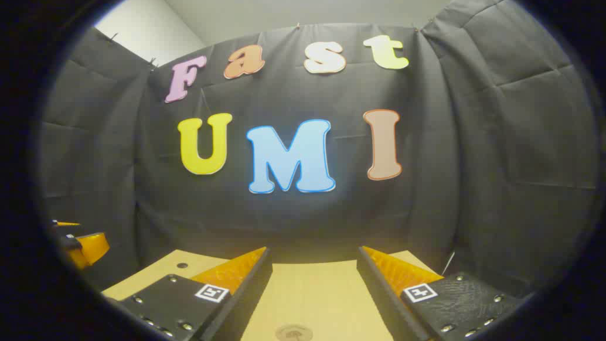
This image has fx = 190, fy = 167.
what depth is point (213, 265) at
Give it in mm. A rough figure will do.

678

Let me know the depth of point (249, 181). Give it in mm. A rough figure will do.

766

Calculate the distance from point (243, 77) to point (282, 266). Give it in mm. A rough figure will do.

1023

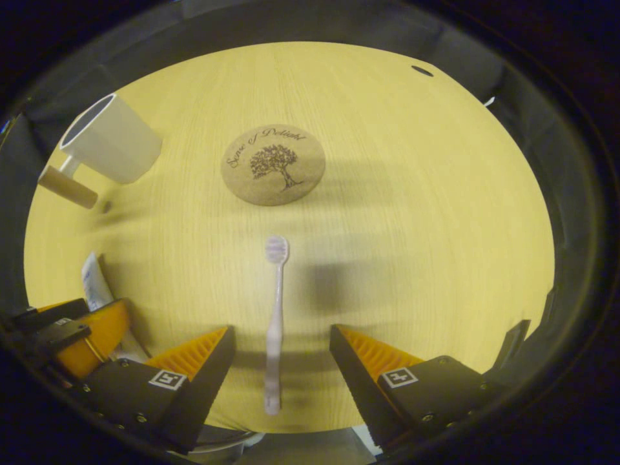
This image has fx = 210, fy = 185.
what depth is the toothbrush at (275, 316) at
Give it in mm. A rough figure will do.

146

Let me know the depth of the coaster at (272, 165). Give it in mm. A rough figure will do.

176

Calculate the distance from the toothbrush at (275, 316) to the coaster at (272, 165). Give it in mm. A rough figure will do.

147

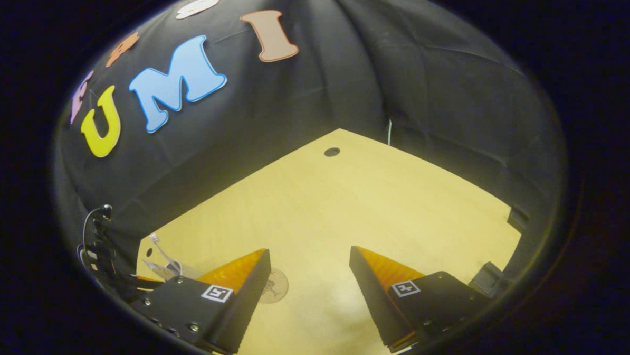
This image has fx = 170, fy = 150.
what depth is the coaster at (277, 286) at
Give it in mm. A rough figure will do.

252

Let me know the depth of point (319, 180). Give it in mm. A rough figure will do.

488

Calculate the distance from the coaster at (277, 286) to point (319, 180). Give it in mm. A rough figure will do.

334

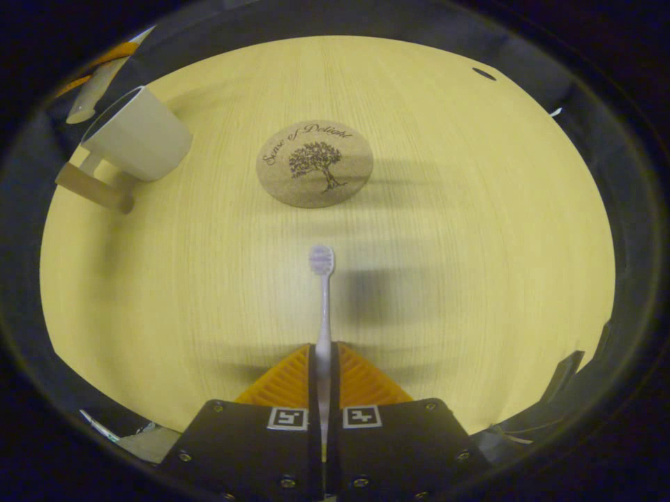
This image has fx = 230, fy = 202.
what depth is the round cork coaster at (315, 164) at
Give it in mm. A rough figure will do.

168

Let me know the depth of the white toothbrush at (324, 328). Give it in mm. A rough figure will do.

142

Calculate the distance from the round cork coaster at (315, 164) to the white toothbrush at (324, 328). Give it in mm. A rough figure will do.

141

